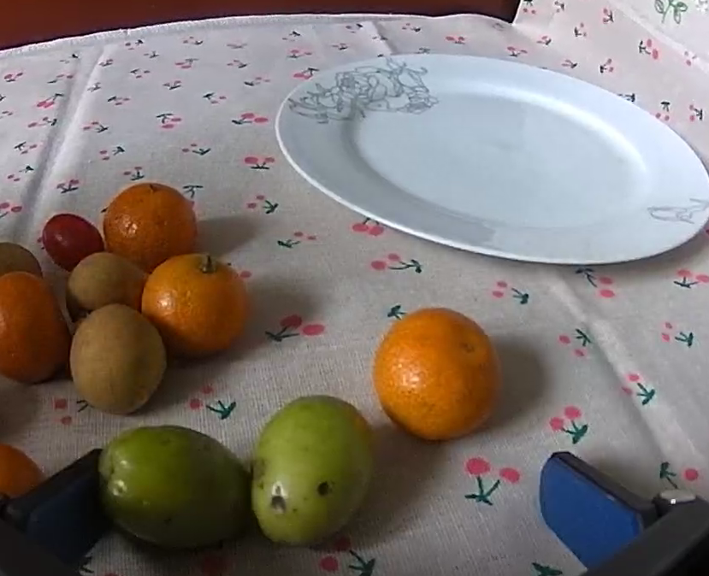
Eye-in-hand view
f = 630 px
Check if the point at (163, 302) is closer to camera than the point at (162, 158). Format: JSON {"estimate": true}
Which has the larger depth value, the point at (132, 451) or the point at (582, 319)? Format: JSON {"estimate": "point at (582, 319)"}
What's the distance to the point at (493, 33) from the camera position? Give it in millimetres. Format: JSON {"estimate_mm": 435}
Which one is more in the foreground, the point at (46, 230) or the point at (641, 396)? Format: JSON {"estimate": "point at (641, 396)"}
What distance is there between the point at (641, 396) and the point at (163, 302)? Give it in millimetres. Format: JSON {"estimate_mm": 146}
